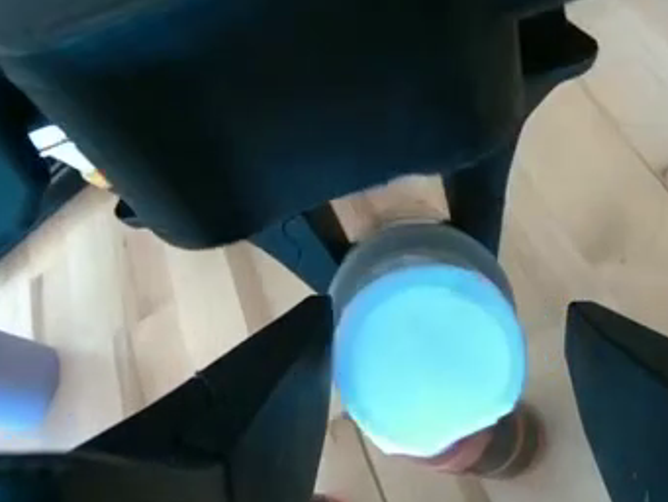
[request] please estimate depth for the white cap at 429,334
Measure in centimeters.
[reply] Roughly 8.4 centimeters.
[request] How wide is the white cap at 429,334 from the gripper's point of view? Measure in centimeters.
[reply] 2.6 centimeters
